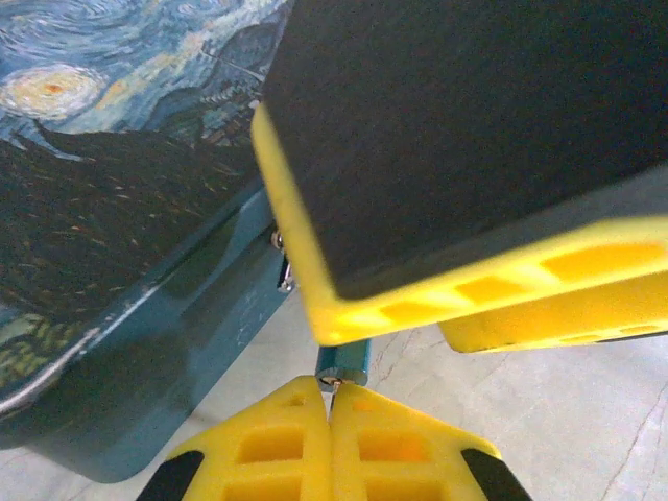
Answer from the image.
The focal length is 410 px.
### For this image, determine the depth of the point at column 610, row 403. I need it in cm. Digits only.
14.7

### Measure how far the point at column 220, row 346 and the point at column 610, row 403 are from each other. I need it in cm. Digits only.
13.9

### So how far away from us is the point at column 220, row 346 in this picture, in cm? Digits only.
12.2

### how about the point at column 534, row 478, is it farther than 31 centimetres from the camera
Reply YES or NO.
NO

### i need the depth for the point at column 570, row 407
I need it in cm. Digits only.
14.4

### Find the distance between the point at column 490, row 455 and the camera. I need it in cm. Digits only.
6.2

